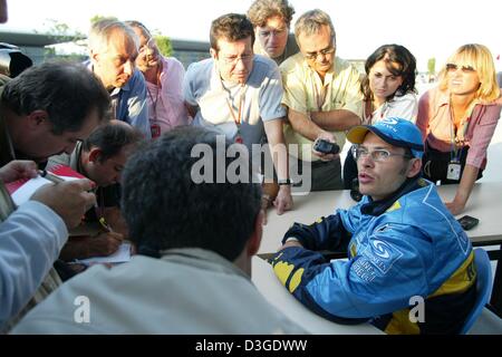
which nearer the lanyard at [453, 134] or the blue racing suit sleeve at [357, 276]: the blue racing suit sleeve
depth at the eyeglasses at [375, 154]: 2.03 meters
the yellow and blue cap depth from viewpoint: 1.99 meters
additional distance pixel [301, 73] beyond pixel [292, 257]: 0.86 meters
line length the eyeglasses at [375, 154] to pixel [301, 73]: 0.81 meters
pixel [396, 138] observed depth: 1.99 meters
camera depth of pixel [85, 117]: 1.77 meters
